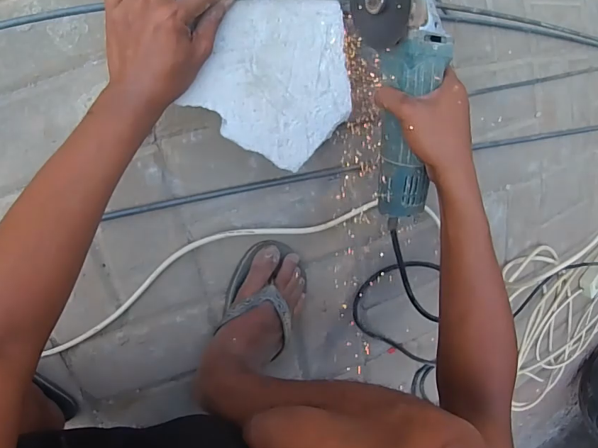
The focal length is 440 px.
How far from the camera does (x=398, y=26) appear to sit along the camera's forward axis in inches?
14.56

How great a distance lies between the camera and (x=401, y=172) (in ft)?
1.467

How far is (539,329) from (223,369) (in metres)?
0.798

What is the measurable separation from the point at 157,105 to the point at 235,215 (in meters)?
0.210

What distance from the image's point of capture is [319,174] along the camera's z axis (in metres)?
0.544

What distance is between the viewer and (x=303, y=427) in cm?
28.3

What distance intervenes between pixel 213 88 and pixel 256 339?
0.296 meters

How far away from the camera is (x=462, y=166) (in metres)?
0.383

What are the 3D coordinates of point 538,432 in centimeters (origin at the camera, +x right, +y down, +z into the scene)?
(87.1, 71.1, 124.4)

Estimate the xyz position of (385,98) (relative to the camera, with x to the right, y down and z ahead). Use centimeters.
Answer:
(8.6, -12.1, 40.8)

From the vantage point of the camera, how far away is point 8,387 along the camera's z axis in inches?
8.26

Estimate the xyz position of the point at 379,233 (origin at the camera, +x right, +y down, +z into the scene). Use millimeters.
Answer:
(114, 14, 614)

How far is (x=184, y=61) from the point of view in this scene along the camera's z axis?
1.116 feet

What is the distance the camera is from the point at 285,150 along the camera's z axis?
44.9 cm

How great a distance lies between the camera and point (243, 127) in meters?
0.423

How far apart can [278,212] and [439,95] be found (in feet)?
0.819
